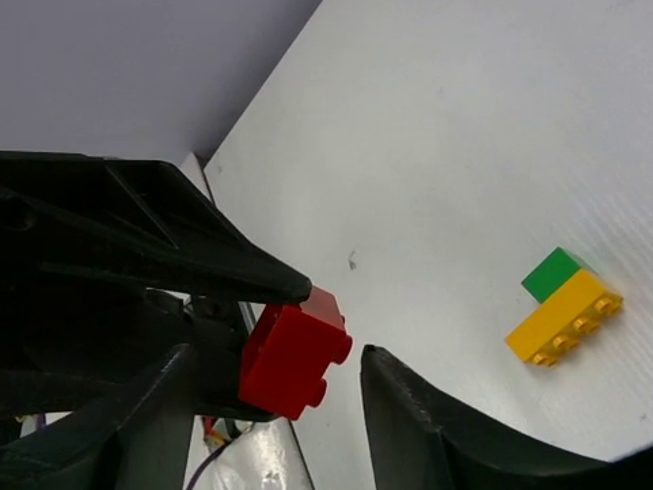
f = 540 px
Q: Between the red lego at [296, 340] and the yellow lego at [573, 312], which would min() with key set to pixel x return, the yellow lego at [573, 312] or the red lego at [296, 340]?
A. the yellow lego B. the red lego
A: B. the red lego
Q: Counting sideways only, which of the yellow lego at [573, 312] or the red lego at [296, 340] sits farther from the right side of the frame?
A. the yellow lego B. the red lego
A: B. the red lego
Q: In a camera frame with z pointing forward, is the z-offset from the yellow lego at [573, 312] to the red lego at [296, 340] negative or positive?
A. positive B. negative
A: B. negative
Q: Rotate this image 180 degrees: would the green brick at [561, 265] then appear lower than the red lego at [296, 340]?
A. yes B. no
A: A. yes
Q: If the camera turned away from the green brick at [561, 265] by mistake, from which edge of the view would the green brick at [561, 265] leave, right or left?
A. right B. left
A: A. right
